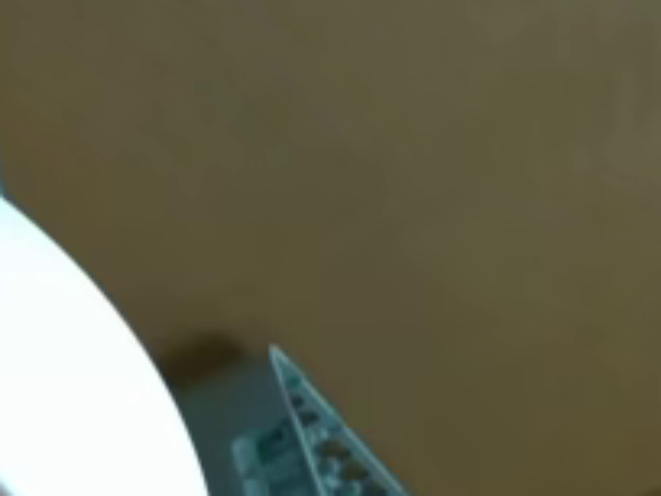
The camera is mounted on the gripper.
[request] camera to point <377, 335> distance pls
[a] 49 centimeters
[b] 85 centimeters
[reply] b
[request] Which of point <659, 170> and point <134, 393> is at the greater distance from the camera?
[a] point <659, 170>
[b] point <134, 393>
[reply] a
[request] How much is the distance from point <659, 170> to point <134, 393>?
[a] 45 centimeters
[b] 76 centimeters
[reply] b
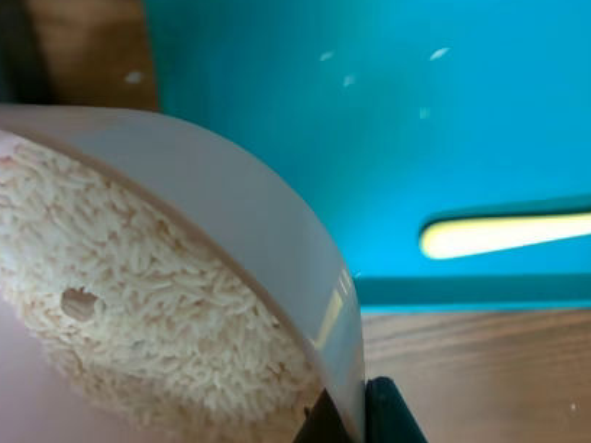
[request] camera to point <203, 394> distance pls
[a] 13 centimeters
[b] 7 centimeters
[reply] a
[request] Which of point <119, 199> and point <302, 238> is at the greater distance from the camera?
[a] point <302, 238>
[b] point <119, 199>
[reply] b
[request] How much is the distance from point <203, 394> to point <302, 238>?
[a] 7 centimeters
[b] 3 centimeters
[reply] a
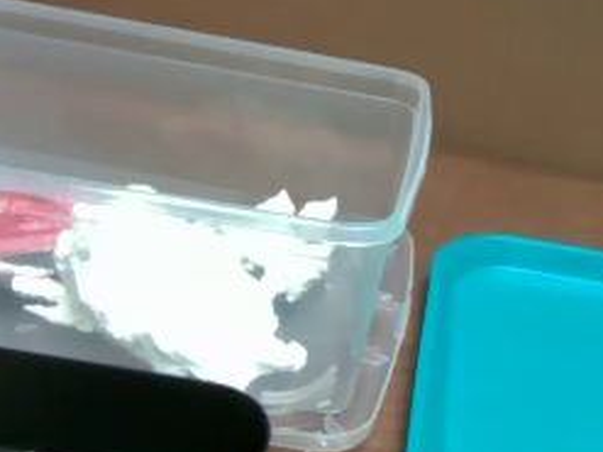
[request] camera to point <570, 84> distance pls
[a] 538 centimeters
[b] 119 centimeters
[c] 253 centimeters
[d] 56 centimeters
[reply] d
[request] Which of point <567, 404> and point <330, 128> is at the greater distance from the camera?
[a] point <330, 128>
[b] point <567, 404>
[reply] a
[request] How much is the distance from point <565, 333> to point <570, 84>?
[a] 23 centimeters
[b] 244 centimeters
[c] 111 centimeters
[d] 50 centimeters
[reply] a
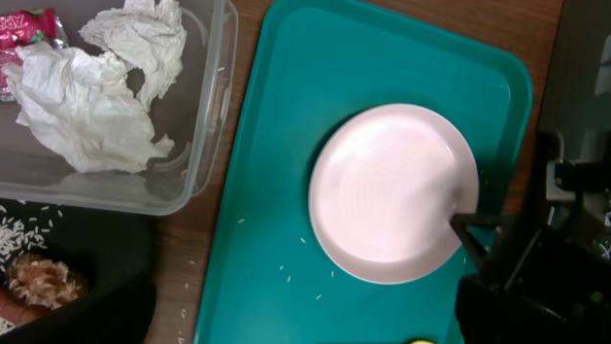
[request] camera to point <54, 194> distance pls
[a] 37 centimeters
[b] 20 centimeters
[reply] b
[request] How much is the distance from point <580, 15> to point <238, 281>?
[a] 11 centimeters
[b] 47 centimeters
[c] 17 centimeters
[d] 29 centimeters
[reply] b
